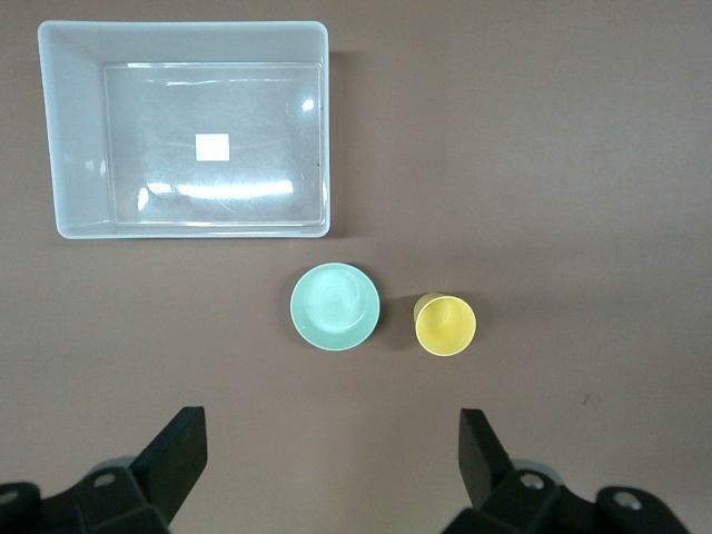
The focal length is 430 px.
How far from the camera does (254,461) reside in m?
0.648

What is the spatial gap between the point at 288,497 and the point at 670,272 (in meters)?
0.662

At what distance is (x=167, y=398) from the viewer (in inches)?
24.87

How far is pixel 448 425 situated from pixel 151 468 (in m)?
0.594

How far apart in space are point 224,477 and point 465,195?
0.551m

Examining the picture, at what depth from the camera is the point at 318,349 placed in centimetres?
62.9

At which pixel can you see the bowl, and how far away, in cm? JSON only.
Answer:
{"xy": [335, 306], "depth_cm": 61.9}

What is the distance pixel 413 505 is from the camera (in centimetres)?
66.3

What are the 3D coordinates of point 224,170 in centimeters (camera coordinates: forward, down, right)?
(59.3, -13.9, -18.7)

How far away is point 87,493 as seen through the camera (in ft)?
0.327

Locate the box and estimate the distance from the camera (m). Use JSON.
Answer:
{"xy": [67, 206], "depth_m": 0.512}

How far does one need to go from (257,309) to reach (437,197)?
11.87 inches

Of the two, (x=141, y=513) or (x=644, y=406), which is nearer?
(x=141, y=513)

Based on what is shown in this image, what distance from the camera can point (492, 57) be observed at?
58.2 centimetres

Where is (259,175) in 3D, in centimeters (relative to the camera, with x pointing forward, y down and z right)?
(59.5, -13.3, -13.8)

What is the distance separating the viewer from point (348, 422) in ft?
2.111

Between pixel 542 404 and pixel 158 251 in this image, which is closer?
pixel 158 251

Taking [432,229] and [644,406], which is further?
[644,406]

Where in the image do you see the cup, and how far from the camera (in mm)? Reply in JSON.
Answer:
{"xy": [445, 324], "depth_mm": 608}

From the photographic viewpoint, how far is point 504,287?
2.046 ft
